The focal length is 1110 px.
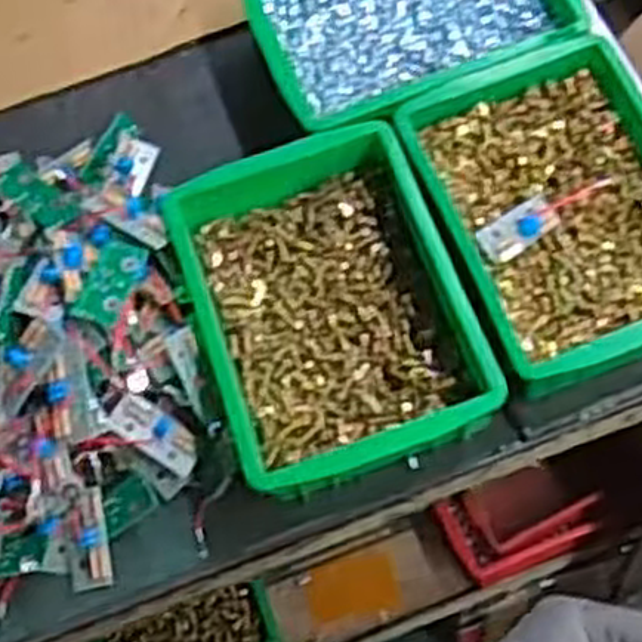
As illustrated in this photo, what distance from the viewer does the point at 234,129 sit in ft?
3.01

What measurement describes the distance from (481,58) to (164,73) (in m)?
0.27

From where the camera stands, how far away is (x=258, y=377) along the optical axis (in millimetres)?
795

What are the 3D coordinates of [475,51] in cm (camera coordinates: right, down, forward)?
(12.4, -21.6, 87.5)

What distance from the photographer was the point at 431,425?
2.479 feet

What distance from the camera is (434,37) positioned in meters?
0.88

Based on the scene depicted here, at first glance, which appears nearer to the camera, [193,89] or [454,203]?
[454,203]

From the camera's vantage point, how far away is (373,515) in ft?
2.60

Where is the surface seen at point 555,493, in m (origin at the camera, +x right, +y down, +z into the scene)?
(0.234, 0.172, 1.112)

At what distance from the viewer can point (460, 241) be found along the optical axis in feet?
2.55

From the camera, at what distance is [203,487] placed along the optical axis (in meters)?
0.79

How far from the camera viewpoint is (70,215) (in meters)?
0.82

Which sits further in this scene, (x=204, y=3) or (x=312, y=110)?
(x=204, y=3)

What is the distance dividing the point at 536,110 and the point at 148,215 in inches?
11.90

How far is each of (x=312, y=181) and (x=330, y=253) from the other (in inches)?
2.26

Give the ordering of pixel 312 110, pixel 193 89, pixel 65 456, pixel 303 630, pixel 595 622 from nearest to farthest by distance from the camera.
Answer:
1. pixel 595 622
2. pixel 65 456
3. pixel 312 110
4. pixel 193 89
5. pixel 303 630

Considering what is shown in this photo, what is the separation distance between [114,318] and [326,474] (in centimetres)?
18.1

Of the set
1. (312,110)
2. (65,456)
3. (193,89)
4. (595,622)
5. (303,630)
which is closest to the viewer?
(595,622)

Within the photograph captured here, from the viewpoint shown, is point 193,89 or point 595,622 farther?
point 193,89

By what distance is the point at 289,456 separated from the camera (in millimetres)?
762

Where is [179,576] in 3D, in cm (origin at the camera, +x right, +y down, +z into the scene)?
(-9.6, 17.3, 76.6)

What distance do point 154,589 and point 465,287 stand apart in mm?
295

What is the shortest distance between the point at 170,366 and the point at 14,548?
16.0 cm
